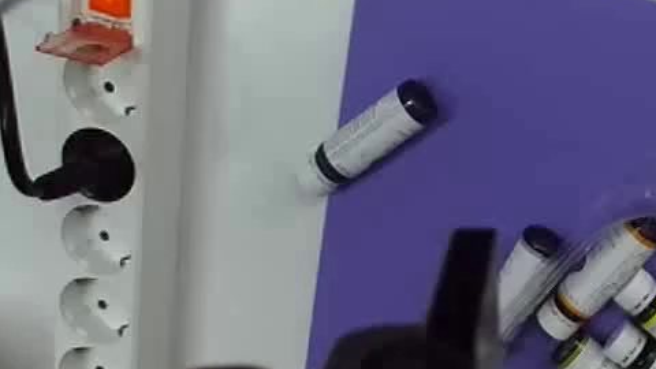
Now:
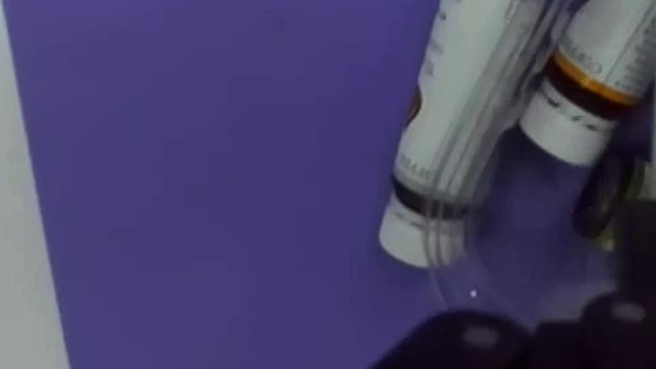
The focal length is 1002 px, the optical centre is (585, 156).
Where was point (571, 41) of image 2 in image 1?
[564, 285]
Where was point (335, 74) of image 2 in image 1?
hidden
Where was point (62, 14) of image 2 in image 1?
[350, 212]
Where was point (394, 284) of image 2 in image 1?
hidden
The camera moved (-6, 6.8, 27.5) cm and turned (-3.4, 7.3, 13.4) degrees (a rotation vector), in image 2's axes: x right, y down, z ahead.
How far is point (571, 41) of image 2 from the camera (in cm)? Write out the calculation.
Match in image 1: (564, 285)
Lens distortion: small
Corrected for the turn = (564, 285) rotated by (3.4, -7.3, -13.4) degrees = (461, 243)
Disparity in y = 243 − 41 = 202 px
Pixels from centre = 243 − 156 = 87 px
Depth = (focal length × move down − pixels from centre × move ahead) / disparity = (1002 × 6.8 − 87 × 27.5) / 202 = (6813.6 − 2392.5) / 202 = 4421.1 / 202 = 21.9 cm
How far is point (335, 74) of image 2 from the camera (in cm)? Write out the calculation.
Match in image 1: hidden, so can't triangulate
Depth by eye ≈ 24.8 cm
